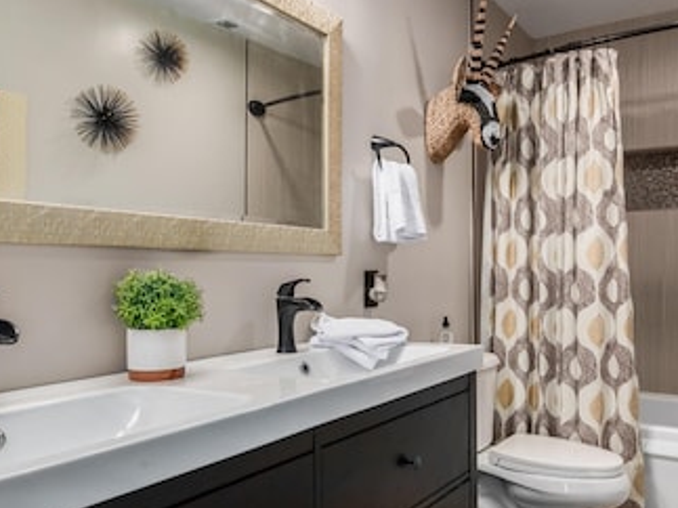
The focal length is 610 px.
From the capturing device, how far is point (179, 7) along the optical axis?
158cm

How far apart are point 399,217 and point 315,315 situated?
454mm

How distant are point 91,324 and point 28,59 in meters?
0.55

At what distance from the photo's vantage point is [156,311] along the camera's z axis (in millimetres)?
1342

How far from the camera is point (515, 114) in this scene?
2.72 meters

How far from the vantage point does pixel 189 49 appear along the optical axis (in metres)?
1.60

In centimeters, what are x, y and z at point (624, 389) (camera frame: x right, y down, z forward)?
(116, 55, 236)

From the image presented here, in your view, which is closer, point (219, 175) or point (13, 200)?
point (13, 200)

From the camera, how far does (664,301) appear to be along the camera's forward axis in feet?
10.1

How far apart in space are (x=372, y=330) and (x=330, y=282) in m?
0.49

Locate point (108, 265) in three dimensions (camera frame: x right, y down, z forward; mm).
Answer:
(-495, 27, 1415)

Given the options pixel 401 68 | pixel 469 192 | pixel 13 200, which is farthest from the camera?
pixel 469 192

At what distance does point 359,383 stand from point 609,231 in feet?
5.32

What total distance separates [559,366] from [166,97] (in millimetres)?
1885

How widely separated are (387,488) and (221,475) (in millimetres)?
506

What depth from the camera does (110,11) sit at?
4.74ft

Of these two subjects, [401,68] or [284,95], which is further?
[401,68]

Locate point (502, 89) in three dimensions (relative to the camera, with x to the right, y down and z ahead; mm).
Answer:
(760, -756, 2753)

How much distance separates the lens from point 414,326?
7.86ft

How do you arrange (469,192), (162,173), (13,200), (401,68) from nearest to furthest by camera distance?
(13,200) → (162,173) → (401,68) → (469,192)

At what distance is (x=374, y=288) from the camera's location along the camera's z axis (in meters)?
2.11

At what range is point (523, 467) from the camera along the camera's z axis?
2.17 meters
